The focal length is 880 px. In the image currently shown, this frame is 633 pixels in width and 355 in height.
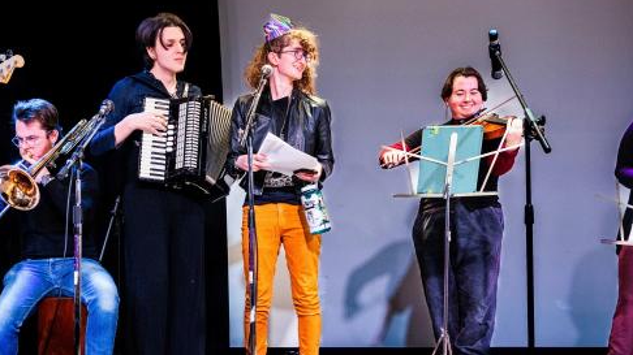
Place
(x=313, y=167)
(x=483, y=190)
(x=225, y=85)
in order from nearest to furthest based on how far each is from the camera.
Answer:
(x=313, y=167), (x=483, y=190), (x=225, y=85)

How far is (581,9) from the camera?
6.18 meters

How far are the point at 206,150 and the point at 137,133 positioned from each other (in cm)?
41

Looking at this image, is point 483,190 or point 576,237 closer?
point 483,190

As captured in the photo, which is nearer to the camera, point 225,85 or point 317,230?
point 317,230

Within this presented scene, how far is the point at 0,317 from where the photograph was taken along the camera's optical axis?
170 inches

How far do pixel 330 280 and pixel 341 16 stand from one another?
180 cm

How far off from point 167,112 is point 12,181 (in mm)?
973

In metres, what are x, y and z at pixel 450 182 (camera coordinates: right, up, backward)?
(0.63, -0.03, -4.25)

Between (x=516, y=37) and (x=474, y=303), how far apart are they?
7.29ft

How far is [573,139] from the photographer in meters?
6.12

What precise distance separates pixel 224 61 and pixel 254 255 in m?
2.71

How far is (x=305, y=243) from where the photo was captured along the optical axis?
4371mm

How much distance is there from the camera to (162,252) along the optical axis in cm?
455

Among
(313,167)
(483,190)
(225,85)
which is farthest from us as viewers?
(225,85)

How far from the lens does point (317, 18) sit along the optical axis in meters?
6.06

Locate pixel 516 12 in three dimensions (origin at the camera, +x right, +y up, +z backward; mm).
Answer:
(1358, 1127, -6148)

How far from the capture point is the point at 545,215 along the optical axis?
240 inches

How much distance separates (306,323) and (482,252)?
3.44 ft

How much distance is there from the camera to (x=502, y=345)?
19.9 ft

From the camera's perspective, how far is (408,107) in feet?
19.9

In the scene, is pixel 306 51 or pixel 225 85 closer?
pixel 306 51

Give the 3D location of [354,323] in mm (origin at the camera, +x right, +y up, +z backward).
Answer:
(259, -988, -6000)
